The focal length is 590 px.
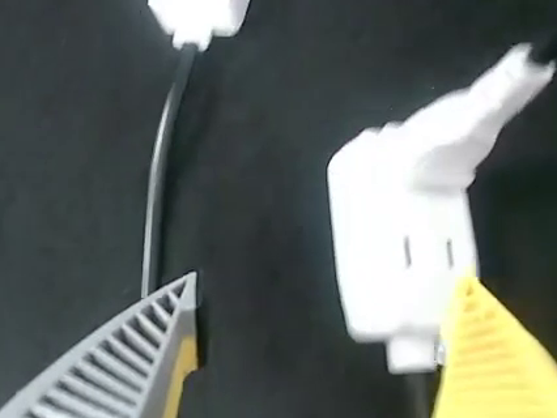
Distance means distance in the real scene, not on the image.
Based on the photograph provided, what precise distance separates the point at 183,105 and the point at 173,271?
54mm

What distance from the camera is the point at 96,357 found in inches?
3.81

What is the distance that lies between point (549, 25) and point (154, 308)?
14.5 centimetres

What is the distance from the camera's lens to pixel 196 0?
0.188m

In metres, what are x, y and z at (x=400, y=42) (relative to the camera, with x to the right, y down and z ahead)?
(0.038, -0.052, 0.187)

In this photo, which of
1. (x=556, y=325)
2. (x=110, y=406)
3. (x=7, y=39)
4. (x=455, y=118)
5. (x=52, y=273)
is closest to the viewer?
(x=110, y=406)

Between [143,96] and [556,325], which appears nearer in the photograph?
[556,325]

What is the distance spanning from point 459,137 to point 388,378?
68 mm

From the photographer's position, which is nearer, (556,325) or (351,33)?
(556,325)

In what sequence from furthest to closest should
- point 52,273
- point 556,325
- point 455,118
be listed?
point 52,273, point 556,325, point 455,118

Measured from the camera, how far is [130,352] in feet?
0.325

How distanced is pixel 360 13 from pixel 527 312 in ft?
0.332

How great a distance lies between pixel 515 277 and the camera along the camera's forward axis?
16.7cm

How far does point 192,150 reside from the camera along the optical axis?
0.185m

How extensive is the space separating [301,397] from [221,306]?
33 millimetres

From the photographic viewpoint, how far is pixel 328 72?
18.7 centimetres

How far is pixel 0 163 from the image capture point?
0.196 m

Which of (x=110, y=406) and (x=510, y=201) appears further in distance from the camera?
(x=510, y=201)

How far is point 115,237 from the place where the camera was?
0.184 m

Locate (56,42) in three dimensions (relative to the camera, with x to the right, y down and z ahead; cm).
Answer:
(-7.8, -5.9, 20.4)

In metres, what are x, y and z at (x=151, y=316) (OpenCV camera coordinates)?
(-0.024, 0.020, 0.112)

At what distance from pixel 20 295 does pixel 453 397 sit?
140 mm

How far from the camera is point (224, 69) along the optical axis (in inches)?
7.53
